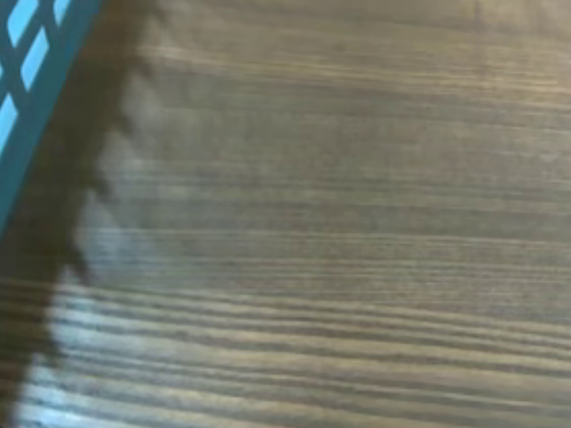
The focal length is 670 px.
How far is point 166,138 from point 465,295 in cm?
15.2

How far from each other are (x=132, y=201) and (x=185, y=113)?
53mm

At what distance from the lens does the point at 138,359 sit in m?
0.26

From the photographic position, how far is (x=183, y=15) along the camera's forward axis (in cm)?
35.8

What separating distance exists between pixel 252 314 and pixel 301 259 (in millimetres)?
32

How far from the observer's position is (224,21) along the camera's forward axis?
1.166 feet

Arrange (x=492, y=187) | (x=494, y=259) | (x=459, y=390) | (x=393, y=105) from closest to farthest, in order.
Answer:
(x=459, y=390) < (x=494, y=259) < (x=492, y=187) < (x=393, y=105)

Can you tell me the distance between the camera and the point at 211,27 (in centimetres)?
35.3

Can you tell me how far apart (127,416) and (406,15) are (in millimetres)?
248

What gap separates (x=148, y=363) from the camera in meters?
0.26

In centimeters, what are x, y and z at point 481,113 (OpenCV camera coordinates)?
(9.8, -5.0, 32.3)

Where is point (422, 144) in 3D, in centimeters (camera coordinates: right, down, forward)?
(6.6, -3.3, 31.2)

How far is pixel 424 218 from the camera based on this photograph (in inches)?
11.43

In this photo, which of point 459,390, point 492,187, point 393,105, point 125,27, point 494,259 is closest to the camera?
point 459,390

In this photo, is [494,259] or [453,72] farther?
[453,72]

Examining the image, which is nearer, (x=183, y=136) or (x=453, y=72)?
(x=183, y=136)

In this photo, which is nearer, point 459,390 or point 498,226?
point 459,390

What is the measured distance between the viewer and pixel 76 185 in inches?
11.78

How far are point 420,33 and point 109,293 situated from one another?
0.21 m

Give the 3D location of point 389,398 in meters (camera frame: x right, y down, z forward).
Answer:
(0.040, 0.070, 0.248)

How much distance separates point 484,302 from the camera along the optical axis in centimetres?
26.9

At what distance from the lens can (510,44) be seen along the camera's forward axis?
13.79 inches

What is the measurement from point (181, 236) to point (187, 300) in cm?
2.9
